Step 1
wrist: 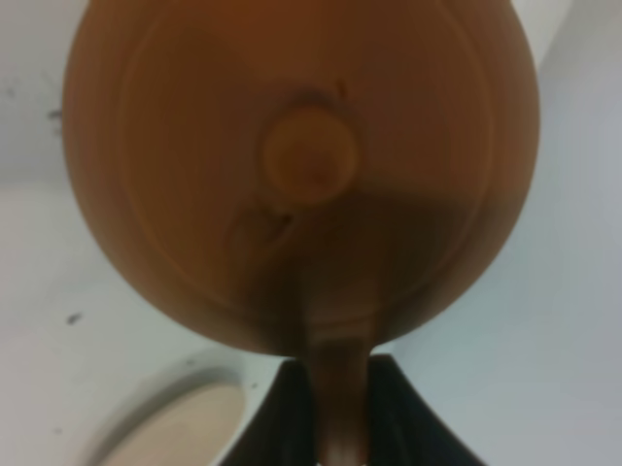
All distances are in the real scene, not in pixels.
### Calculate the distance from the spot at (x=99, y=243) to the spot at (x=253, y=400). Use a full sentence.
From the spot at (x=99, y=243) to the spot at (x=253, y=400) it is 20.9 centimetres.

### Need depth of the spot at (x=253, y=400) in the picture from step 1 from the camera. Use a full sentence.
The scene depth at the spot at (x=253, y=400) in the picture from step 1 is 39.2 centimetres.

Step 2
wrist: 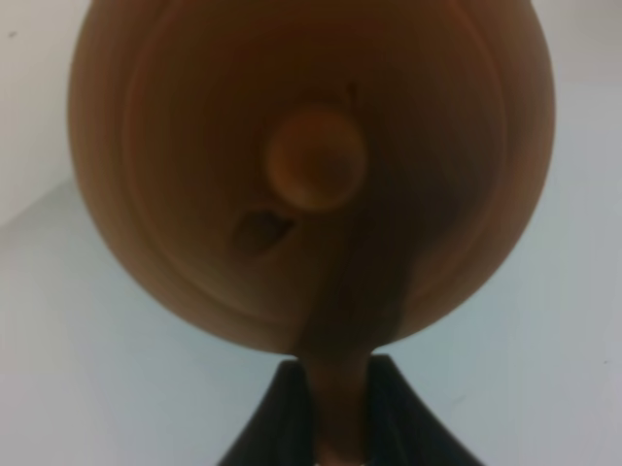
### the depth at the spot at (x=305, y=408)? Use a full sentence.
From where the picture was taken, the spot at (x=305, y=408) is about 9.9 centimetres away.

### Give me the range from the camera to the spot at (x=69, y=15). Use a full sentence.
Seen from the camera, the spot at (x=69, y=15) lies at a depth of 27.6 centimetres.

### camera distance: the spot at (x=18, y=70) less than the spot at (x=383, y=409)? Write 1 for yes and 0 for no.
0

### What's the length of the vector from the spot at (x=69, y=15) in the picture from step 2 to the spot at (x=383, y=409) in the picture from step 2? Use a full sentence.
From the spot at (x=69, y=15) in the picture from step 2 to the spot at (x=383, y=409) in the picture from step 2 it is 25.4 centimetres.

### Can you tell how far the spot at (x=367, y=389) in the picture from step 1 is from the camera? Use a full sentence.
The camera is separated from the spot at (x=367, y=389) in the picture from step 1 by 10.2 centimetres.

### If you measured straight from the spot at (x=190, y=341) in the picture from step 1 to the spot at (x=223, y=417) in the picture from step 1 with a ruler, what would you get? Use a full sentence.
The spot at (x=190, y=341) in the picture from step 1 and the spot at (x=223, y=417) in the picture from step 1 are 9.4 centimetres apart.

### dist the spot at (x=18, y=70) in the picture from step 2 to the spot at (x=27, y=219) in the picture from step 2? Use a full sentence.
The actual distance between the spot at (x=18, y=70) in the picture from step 2 and the spot at (x=27, y=219) in the picture from step 2 is close to 7.4 centimetres.

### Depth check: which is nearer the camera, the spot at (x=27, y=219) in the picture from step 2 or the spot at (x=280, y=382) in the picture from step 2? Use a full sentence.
Between the spot at (x=27, y=219) in the picture from step 2 and the spot at (x=280, y=382) in the picture from step 2, the one more in the foreground is the spot at (x=280, y=382) in the picture from step 2.

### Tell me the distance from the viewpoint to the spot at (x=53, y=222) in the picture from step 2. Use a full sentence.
The camera sees the spot at (x=53, y=222) in the picture from step 2 at a depth of 30.6 centimetres.

